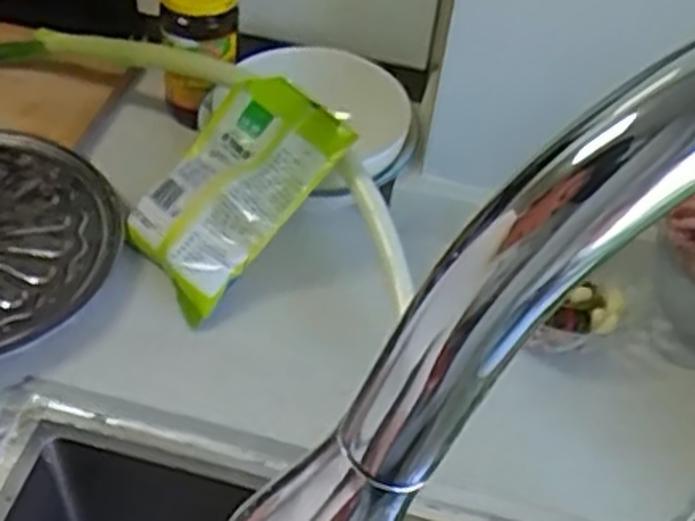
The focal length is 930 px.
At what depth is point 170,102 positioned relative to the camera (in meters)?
0.788

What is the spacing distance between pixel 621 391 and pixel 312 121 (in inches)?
11.37

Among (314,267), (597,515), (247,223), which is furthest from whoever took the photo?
(314,267)

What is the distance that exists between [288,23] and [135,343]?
437mm

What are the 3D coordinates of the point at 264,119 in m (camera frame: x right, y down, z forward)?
(-0.061, -0.103, 0.677)

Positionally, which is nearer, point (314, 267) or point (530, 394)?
point (530, 394)

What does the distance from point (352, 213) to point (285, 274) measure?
0.260ft

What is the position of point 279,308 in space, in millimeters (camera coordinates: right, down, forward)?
(-51, 36, 692)

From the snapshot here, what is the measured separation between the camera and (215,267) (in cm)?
66.1

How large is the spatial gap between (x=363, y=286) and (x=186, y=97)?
227 mm

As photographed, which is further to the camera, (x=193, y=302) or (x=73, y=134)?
(x=73, y=134)

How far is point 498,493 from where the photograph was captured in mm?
595

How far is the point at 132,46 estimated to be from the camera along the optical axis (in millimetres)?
747

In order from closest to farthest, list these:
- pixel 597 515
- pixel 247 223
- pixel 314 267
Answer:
1. pixel 597 515
2. pixel 247 223
3. pixel 314 267

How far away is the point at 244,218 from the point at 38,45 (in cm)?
27.5

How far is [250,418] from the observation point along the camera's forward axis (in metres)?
0.616

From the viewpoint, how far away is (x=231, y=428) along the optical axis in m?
0.611

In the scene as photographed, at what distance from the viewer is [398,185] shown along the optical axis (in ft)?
2.365

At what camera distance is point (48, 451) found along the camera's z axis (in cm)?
59.7

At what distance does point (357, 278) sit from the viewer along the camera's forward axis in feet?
2.336

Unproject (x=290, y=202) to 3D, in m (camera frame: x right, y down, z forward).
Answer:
(-0.040, -0.040, 0.637)

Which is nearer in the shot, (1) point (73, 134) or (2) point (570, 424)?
(2) point (570, 424)

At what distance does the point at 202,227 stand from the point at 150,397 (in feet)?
0.415
